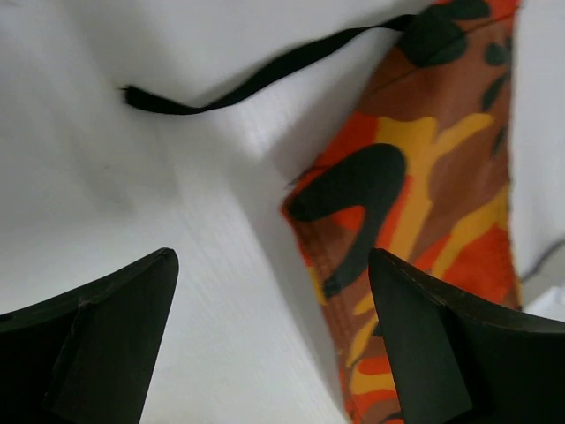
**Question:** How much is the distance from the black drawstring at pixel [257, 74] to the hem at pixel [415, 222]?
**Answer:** 5 in or so.

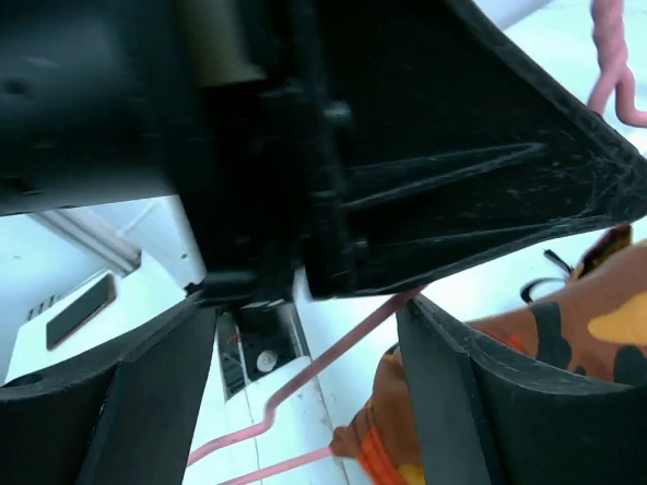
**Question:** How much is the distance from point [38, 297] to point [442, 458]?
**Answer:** 41 in or so.

